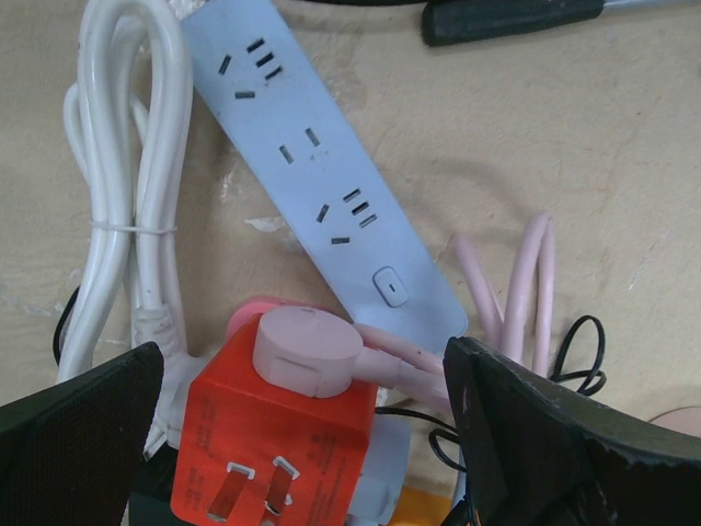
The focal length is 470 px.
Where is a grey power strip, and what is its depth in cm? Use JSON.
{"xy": [268, 99], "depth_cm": 19.7}
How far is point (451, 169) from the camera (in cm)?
22.5
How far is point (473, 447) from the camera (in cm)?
13.0
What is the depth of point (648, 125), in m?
0.231
